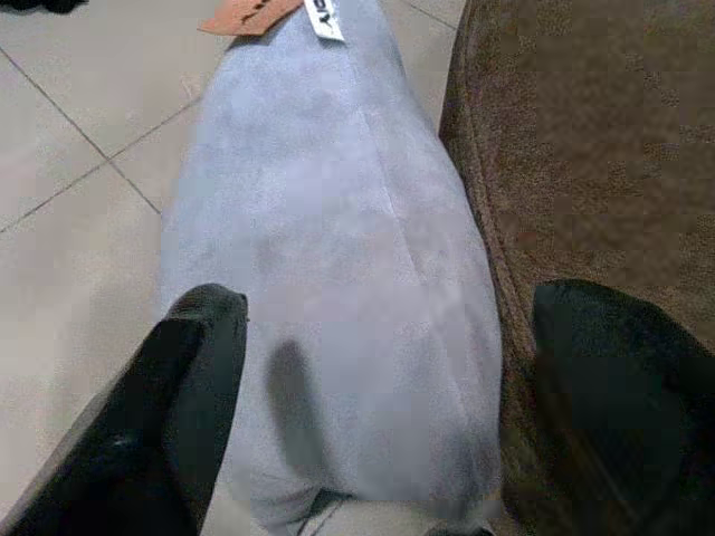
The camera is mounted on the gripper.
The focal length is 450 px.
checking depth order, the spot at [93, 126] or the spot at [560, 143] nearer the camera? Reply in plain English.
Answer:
Of the spot at [93, 126] and the spot at [560, 143], the lower depth value goes to the spot at [560, 143].
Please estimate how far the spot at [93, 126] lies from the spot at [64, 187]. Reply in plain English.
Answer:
The distance from the spot at [93, 126] to the spot at [64, 187] is 4.1 inches.
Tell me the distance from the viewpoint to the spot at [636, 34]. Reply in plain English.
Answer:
Judging by eye, the spot at [636, 34] is 6.3 inches from the camera.
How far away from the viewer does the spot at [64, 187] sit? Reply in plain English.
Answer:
The picture puts the spot at [64, 187] at a depth of 23.4 inches.
